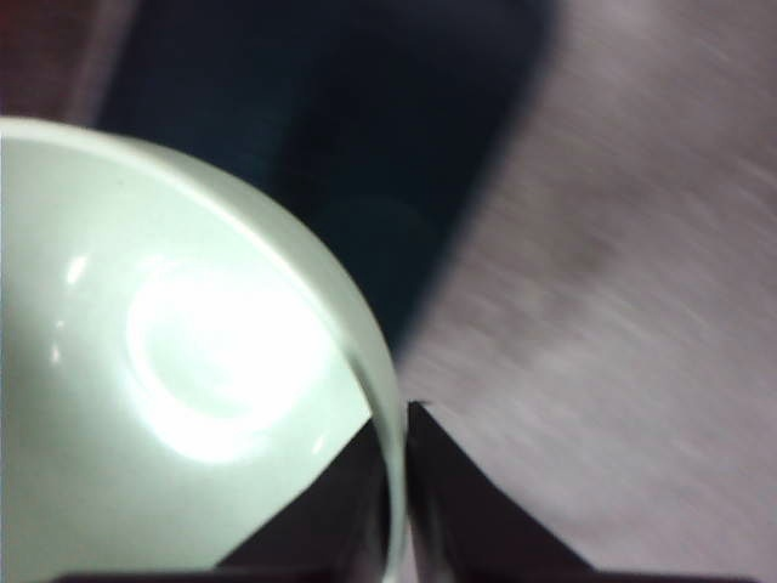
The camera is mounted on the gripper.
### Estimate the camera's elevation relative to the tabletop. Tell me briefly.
The lens's height over the tabletop is 225 mm.

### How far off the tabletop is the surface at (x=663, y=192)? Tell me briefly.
Measured up from the tabletop, the surface at (x=663, y=192) is at 0 mm.

